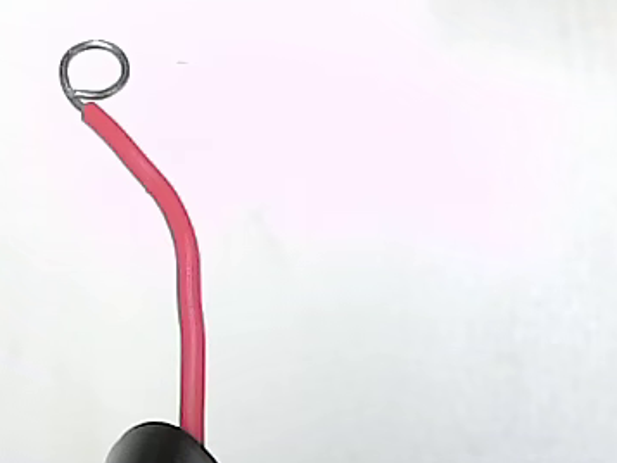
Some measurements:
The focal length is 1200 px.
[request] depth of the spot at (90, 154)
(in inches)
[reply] ~10.6 in.
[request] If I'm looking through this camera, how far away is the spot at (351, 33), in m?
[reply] ~0.279 m.
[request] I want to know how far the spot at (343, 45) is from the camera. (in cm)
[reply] ~27.7 cm.
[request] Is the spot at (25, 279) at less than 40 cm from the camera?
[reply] Yes.
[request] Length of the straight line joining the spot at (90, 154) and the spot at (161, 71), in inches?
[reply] ~1.0 in.
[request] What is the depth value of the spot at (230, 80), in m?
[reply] ~0.275 m.
